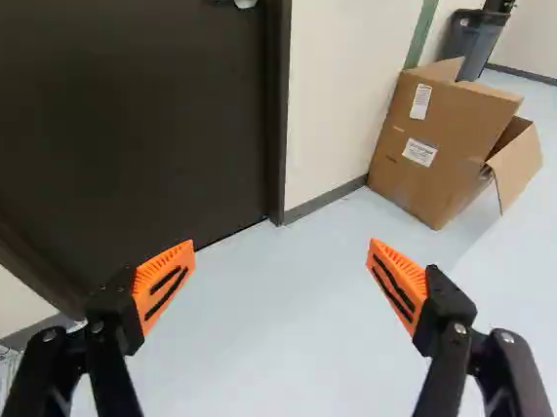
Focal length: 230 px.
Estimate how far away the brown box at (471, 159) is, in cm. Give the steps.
Physical size ≈ 73.8 cm
Opposite edges: (390, 106), (520, 191)
Size in the image = sqrt((520 - 390)^2 + (191 - 106)^2) = 155 px
Depth = focal length * physical size / size in the image = 230 * 73.8 / 155 = 109.5 cm
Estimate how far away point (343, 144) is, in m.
1.162
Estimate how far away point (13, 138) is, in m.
0.559
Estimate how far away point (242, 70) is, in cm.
77.5
